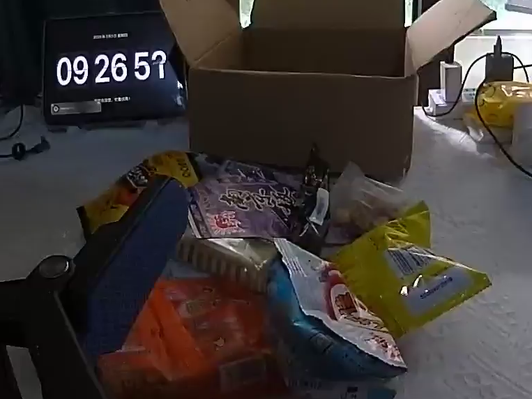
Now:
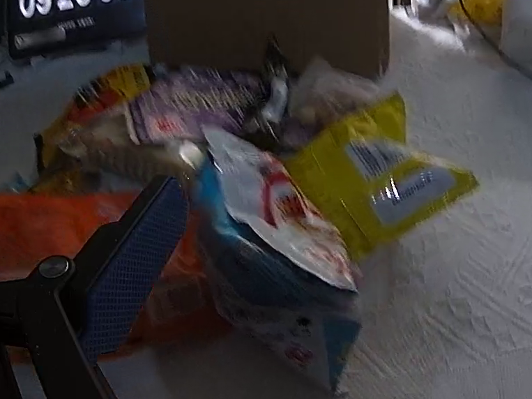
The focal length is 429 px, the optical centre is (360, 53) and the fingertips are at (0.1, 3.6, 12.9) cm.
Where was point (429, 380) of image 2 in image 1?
out of view
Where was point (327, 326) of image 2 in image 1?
[370, 393]
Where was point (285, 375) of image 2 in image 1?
out of view
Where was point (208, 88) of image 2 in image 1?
[255, 188]
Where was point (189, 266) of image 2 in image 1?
[253, 344]
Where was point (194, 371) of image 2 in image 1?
out of view
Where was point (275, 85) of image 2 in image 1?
[320, 193]
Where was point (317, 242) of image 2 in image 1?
[372, 332]
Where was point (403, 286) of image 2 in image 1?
[426, 363]
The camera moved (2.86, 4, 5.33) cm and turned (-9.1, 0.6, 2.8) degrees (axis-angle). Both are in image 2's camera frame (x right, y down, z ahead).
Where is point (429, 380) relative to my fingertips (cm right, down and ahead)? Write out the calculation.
In image 1: out of view, so can't triangulate
Depth ~ 16.9 cm
Right of the camera ~ 3.5 cm
Down from the camera ~ 16.6 cm
Offset = (right, down, depth) - fingertips = (3.5, 16.6, 16.9) - (0.1, 3.6, 12.9) = (3.4, 13.0, 4.0) cm
Between the fingers? no
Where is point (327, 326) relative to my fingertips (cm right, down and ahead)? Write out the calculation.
In image 1: (370, 393)
Lens distortion: too large to triangulate
Depth ~ 16.6 cm
Right of the camera ~ -1.5 cm
Down from the camera ~ 12.4 cm
Offset = (right, down, depth) - fingertips = (-1.5, 12.4, 16.6) - (0.1, 3.6, 12.9) = (-1.6, 8.8, 3.7) cm
Between the fingers? no
